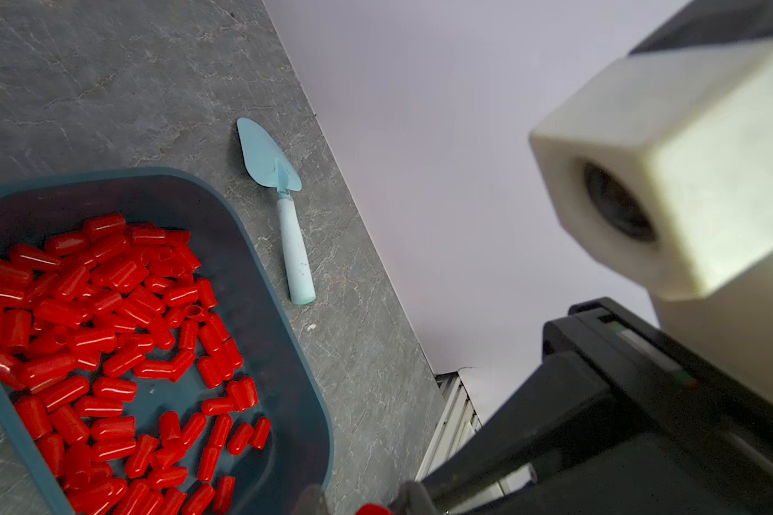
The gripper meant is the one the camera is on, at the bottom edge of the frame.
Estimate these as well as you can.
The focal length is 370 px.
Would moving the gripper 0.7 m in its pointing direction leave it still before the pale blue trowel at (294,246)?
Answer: no
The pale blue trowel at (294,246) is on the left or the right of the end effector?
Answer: left
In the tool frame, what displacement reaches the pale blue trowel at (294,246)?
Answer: 0.062 m to the left; 0.039 m down; 0.294 m forward
